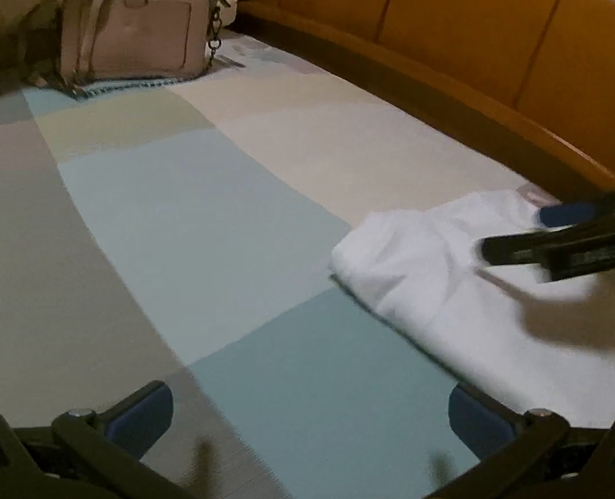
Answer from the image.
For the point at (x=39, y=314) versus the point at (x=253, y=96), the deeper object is the point at (x=253, y=96).
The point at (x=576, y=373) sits 237 mm from the camera.
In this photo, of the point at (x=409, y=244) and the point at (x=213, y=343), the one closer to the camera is the point at (x=213, y=343).
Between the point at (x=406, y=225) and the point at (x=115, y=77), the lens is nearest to the point at (x=406, y=225).
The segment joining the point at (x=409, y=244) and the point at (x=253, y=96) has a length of 332 mm.
